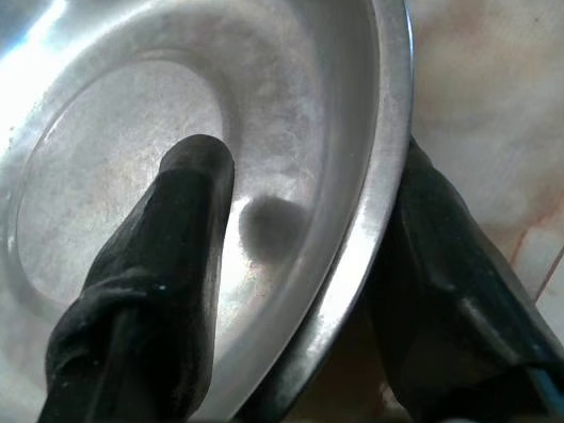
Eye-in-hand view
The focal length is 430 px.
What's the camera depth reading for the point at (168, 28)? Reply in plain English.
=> Seen from the camera, the point at (168, 28) lies at a depth of 6.0 inches.
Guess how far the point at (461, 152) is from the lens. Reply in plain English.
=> The point at (461, 152) has a depth from the camera of 4.1 inches.
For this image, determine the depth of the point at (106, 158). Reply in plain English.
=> From the viewpoint of this photo, the point at (106, 158) is 5.9 inches away.
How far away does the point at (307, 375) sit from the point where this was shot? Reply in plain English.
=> The estimated depth of the point at (307, 375) from the camera is 2.5 inches.
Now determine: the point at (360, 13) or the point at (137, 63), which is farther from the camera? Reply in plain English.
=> Looking at the point at (360, 13) and the point at (137, 63), the one further back is the point at (137, 63).
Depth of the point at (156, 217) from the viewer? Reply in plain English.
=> In camera coordinates, the point at (156, 217) has a depth of 2.6 inches.
